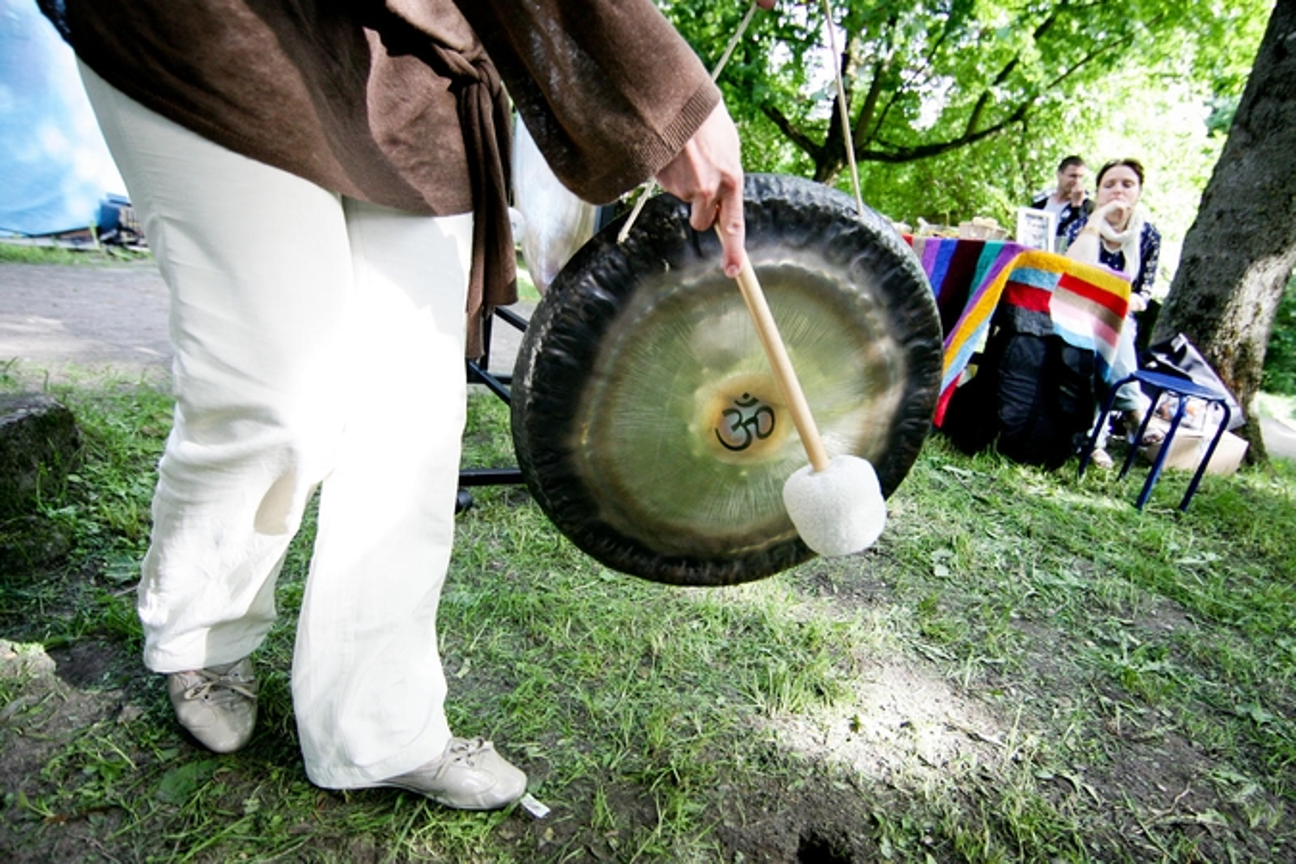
> Ignore everything else; how wide is the white trousers located at x=296, y=423?
A) 703 millimetres
B) 351 millimetres
B
> Does a 700 millimetres opening suffice to grasp the backpack located at x=1026, y=400 across its width?
A) No
B) Yes
B
> the gong located at x=707, y=386, width
A) 182 millimetres
B) 326 millimetres
C) 583 millimetres
C
